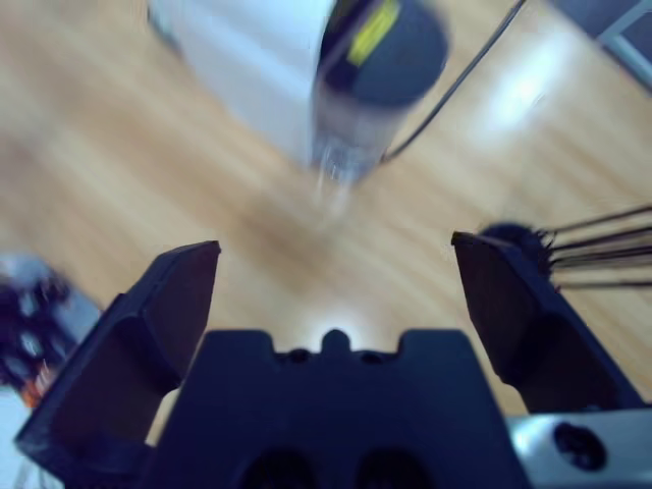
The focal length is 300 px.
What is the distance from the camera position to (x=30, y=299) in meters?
0.304

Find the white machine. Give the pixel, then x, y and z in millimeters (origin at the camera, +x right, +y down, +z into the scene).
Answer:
(255, 61), at (-64, -158, 242)

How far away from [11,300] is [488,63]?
2.082ft

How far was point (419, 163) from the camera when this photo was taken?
394mm

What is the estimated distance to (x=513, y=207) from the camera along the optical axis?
40.2 centimetres

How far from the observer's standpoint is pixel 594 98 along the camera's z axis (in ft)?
1.396

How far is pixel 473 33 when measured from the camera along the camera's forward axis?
41.5 cm

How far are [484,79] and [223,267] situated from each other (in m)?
0.426

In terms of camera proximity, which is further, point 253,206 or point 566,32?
point 566,32

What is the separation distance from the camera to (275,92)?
25.8 cm

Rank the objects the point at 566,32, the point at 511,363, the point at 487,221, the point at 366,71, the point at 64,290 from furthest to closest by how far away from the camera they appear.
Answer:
the point at 566,32
the point at 487,221
the point at 64,290
the point at 366,71
the point at 511,363

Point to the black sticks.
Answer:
(596, 245)

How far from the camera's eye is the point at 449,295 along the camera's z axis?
1.261ft

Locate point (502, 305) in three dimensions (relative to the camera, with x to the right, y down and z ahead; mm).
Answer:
(51, 14, 92)

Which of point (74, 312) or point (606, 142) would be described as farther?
point (606, 142)

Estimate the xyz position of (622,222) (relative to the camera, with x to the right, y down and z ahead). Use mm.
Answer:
(405, -51, 416)

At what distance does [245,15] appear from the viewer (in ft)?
0.678

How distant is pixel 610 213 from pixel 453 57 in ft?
1.007

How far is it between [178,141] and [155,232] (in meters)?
0.115
